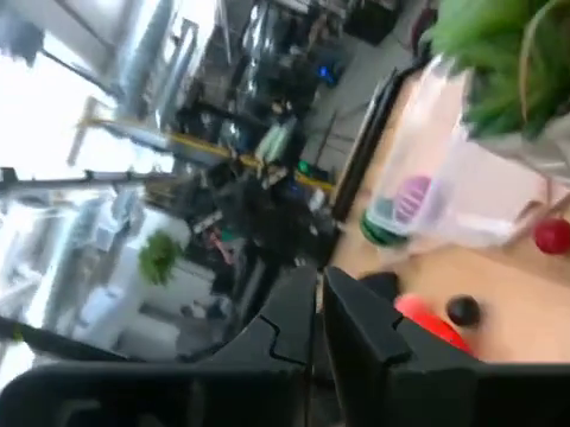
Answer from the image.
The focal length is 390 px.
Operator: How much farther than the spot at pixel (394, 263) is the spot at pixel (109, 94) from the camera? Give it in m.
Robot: 3.04m.
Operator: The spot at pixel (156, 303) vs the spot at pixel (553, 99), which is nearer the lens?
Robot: The spot at pixel (553, 99).
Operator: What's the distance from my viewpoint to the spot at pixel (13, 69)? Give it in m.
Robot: 2.65m.
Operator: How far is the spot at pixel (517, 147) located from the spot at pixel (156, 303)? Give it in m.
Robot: 4.04m.
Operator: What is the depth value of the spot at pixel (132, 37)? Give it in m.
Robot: 3.65m.
